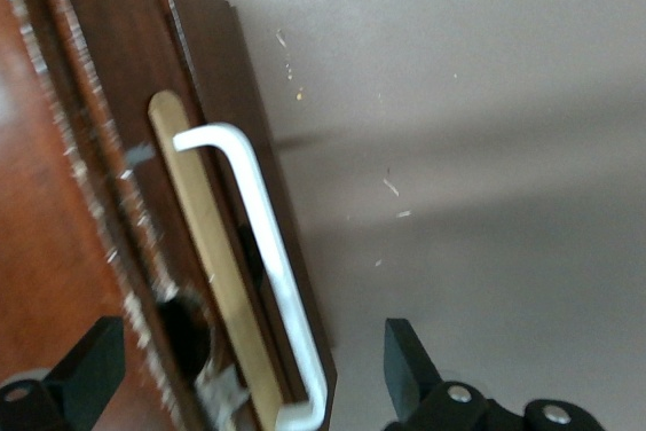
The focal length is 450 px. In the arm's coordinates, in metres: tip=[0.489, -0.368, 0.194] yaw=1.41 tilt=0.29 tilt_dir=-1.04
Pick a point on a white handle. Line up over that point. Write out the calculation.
White handle: pixel (293, 413)
Spot straight below the gripper: (281, 270)
Gap right in the image ≈ 0.005 m
Gap up in the image ≈ -0.075 m
Image right, in the arm's axes = (cos(yaw), sin(yaw)) = (cos(1.41), sin(1.41)) = (0.160, 0.987)
Image up, in the arm's axes = (-sin(yaw), cos(yaw)) = (-0.987, 0.160)
Move = gap right × image right + gap up × image up = 0.005 × (0.160, 0.987) + (-0.075) × (-0.987, 0.160) = (0.075, -0.007) m
Goal = tip + move = (0.489, -0.368) + (0.075, -0.007) = (0.564, -0.375) m
Distance to move = √(0.075² + (-0.007)²) = 0.075 m
Lined up before the move (within 0.02 m)? 0.075 ≥ 0.02, so no
